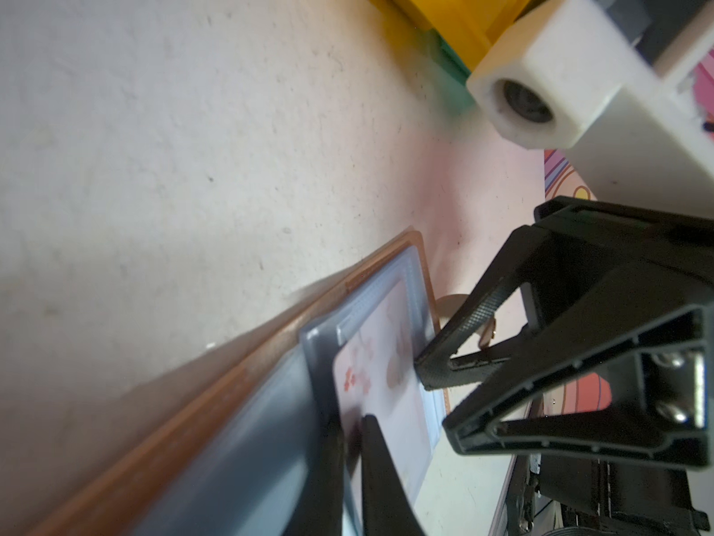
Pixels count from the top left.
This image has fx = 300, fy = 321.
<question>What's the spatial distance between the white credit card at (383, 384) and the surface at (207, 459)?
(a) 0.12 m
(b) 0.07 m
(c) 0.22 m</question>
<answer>b</answer>
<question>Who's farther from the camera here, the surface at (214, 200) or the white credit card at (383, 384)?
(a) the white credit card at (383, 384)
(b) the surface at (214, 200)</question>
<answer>a</answer>
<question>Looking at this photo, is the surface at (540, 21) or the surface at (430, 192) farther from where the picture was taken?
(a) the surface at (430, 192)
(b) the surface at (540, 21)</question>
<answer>a</answer>
